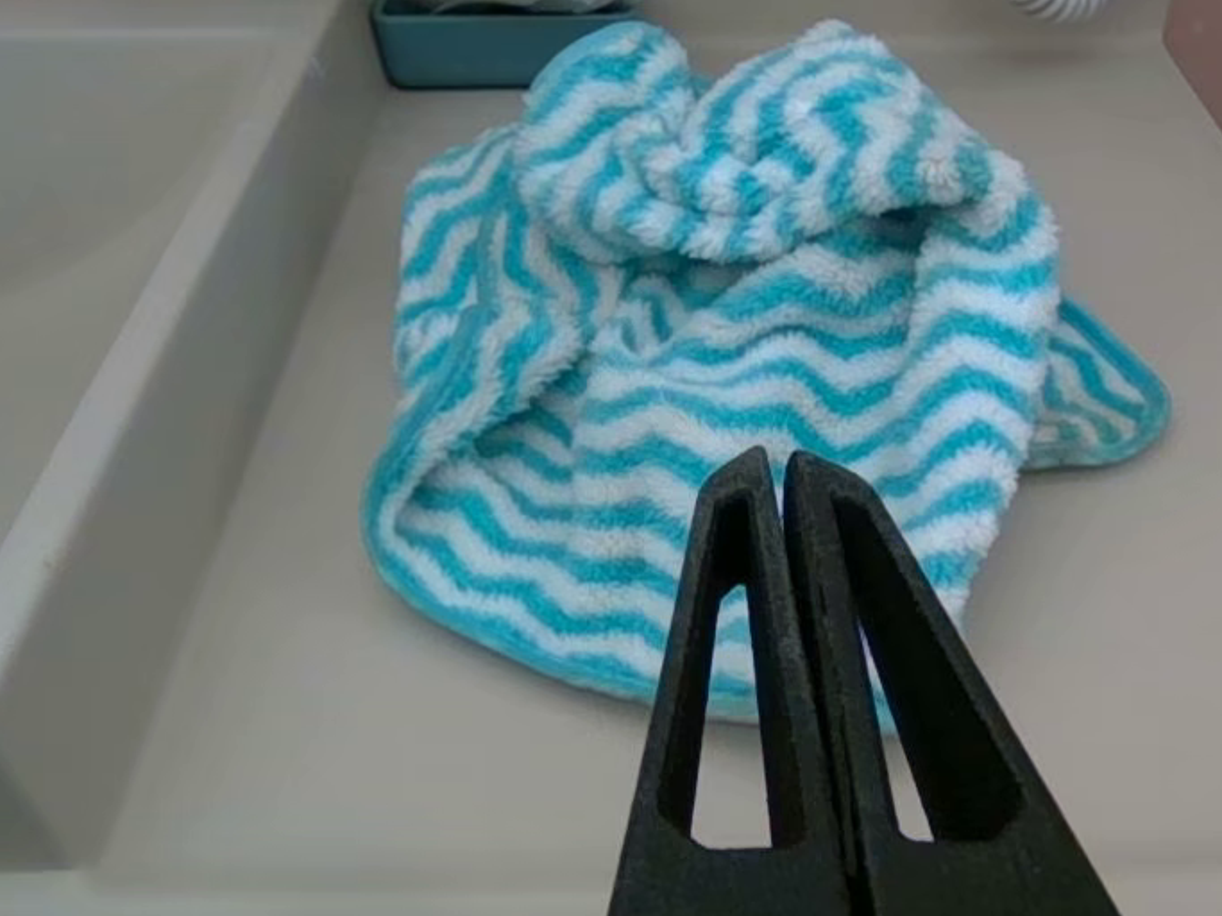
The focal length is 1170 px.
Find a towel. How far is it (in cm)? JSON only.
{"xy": [729, 263], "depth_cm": 33.8}
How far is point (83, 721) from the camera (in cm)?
26.0
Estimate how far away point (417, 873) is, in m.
0.26
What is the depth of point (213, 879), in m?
0.26
